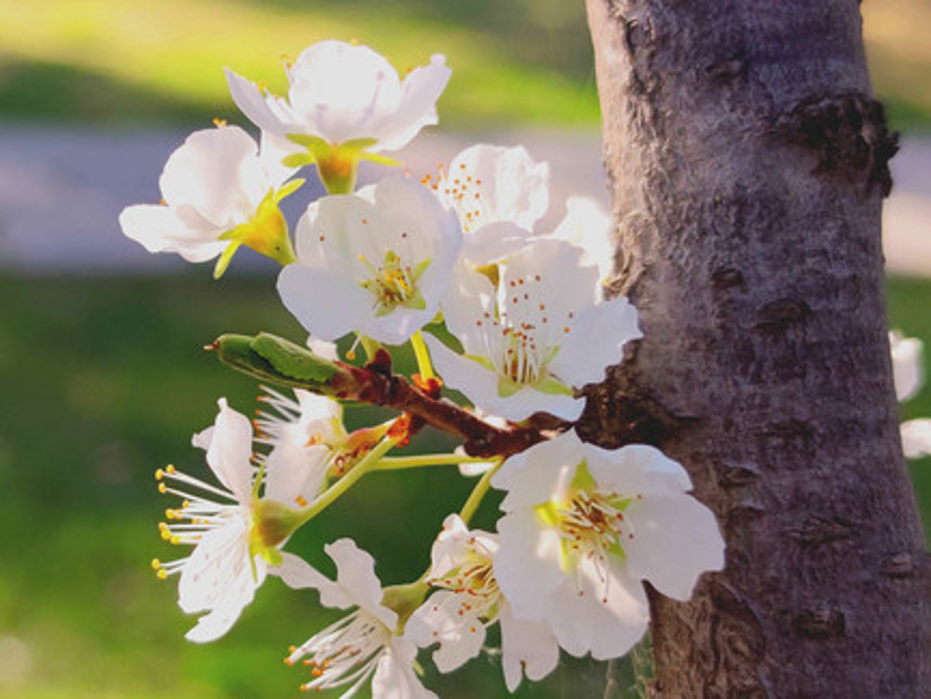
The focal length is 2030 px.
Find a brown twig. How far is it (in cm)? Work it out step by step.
Location: (431, 409)
Opposite edges: (340, 371), (530, 446)
Size in pixels = √((530 − 340)² + (446 − 371)²) = 204 px
Physical size ≈ 2.1 cm
Distance from the camera = focal length × physical size / size in pixels = 2030 × 2.1 / 204 = 20.9 cm
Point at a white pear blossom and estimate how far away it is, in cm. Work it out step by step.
Location: (216, 528)
Opposite edges: (209, 639), (222, 398)
Size in pixels = √((222 − 209)² + (639 − 398)²) = 241 px
Physical size ≈ 2.5 cm
Distance from the camera = focal length × physical size / size in pixels = 2030 × 2.5 / 241 = 21.1 cm
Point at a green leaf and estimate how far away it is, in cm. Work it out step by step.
Location: (276, 362)
Opposite edges: (216, 343), (334, 377)
Size in pixels = √((334 − 216)² + (377 − 343)²) = 123 px
Physical size ≈ 1.2 cm
Distance from the camera = focal length × physical size / size in pixels = 2030 × 1.2 / 123 = 19.8 cm
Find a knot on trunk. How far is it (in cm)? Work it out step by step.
Location: (843, 136)
Opposite edges: (794, 108), (889, 160)
Size in pixels = √((889 − 794)² + (160 − 108)²) = 108 px
Physical size ≈ 1.1 cm
Distance from the camera = focal length × physical size / size in pixels = 2030 × 1.1 / 108 = 20.7 cm
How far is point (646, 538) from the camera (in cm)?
19.5
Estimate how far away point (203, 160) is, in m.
0.213
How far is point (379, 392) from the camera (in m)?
0.206
